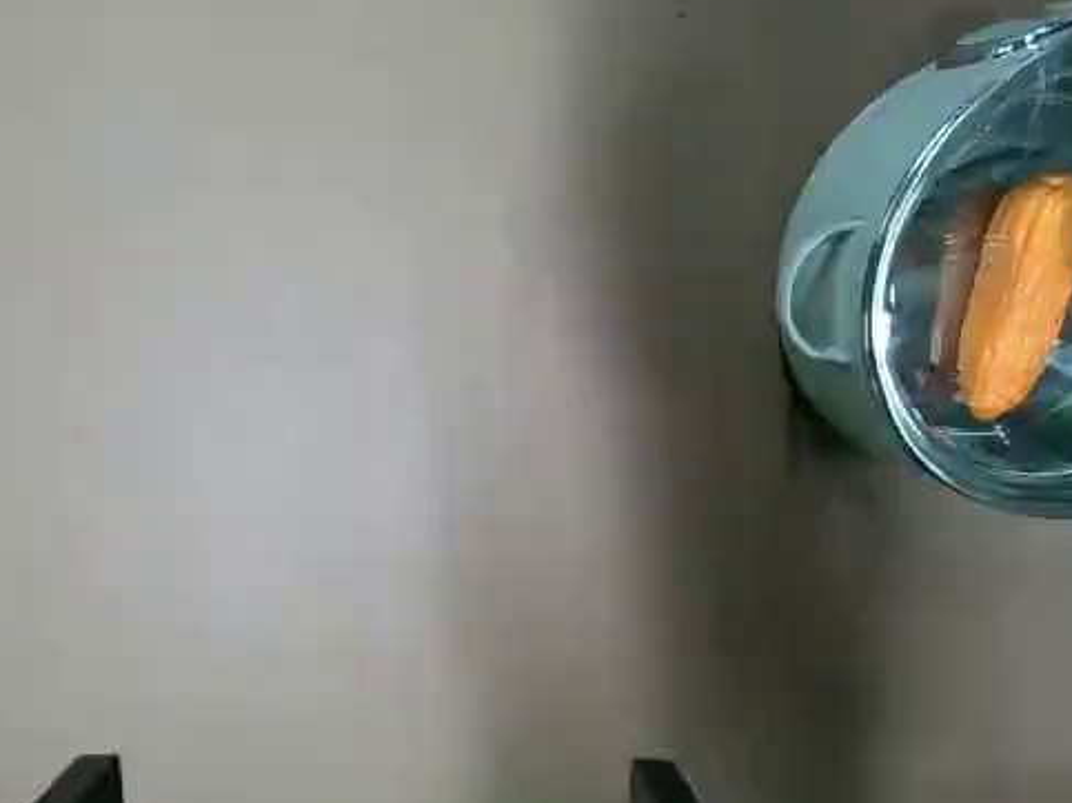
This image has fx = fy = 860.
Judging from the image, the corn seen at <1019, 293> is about 133 millimetres long.
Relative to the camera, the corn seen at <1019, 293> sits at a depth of 468 millimetres.
